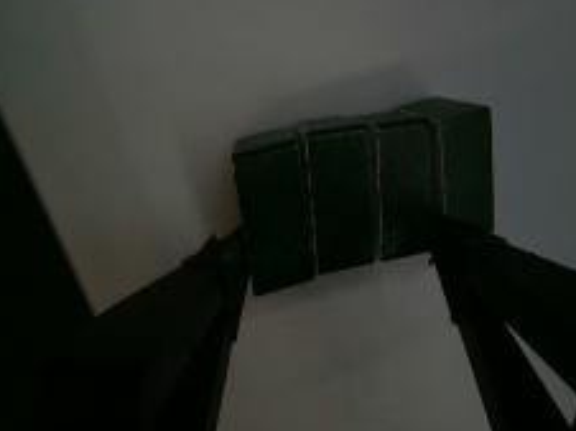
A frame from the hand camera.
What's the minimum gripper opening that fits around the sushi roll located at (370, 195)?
2 centimeters.
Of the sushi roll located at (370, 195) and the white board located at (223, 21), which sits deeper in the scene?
The white board.
